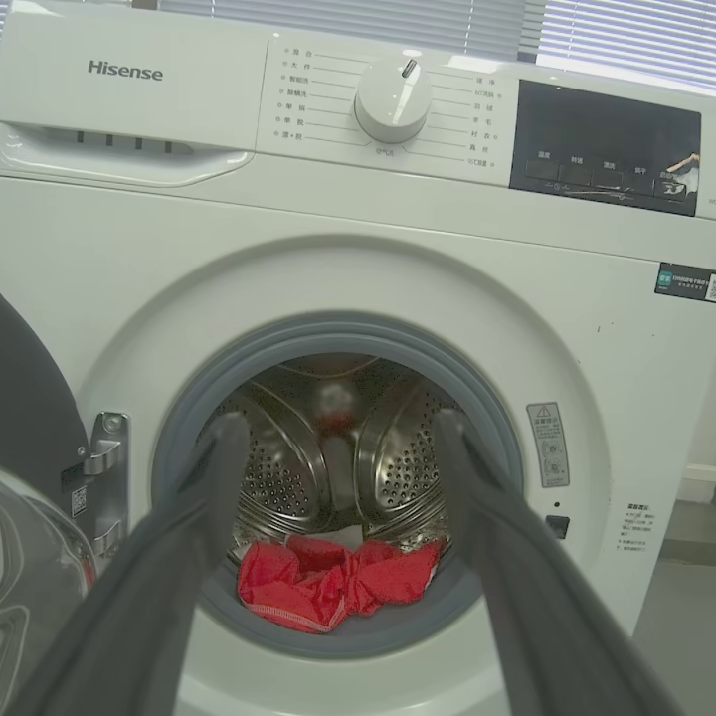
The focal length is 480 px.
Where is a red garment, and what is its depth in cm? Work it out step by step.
Pixel: (308, 583)
Opposite edges: (238, 581), (423, 589)
Apparent size = √((423 − 238)² + (589 − 581)²) = 185 px
Physical size ≈ 18.8 cm
Distance from the camera = focal length × physical size / apparent size = 480 × 18.8 / 185 = 48.8 cm
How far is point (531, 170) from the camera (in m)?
0.362
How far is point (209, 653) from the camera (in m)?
0.466
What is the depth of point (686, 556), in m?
1.329
